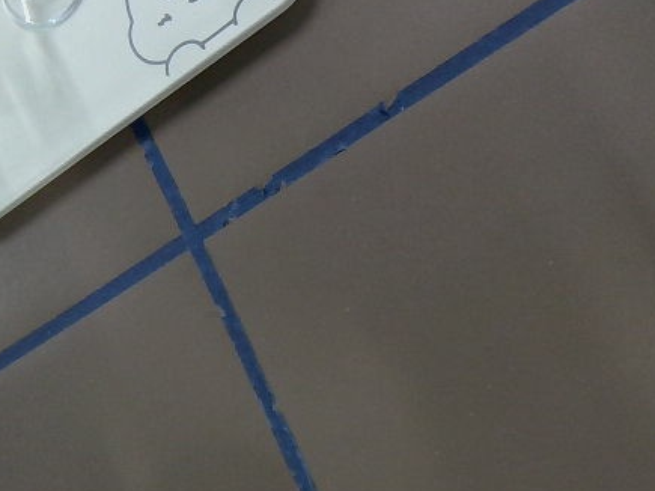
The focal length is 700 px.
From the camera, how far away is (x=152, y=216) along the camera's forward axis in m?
0.403

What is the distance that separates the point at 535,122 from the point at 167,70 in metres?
0.208

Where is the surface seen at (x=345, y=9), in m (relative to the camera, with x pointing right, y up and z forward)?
(0.009, 0.123, 0.359)

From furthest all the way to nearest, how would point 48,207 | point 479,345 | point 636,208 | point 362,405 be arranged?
1. point 48,207
2. point 362,405
3. point 479,345
4. point 636,208

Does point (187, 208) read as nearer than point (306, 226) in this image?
No

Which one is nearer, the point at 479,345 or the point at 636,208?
the point at 636,208

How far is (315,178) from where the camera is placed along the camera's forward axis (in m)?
0.365

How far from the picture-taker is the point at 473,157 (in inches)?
13.10

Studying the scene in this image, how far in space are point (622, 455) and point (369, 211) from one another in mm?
162

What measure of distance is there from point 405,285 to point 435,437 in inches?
2.93

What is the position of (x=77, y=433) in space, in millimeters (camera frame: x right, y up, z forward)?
(-146, -109, 422)

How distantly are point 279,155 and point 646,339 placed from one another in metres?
0.202

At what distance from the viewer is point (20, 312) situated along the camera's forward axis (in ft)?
1.444

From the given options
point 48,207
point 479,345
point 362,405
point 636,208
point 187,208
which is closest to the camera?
point 636,208

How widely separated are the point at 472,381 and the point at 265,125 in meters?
0.171

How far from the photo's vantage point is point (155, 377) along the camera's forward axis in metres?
0.401

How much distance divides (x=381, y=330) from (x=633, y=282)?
0.121 metres

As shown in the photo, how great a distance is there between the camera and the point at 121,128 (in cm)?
40.3

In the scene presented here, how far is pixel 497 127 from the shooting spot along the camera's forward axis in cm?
32.8

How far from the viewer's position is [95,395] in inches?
16.43

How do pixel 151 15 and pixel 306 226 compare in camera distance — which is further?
pixel 151 15

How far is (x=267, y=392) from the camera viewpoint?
37.5 centimetres

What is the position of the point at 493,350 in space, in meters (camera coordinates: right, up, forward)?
(0.079, -0.050, 0.329)
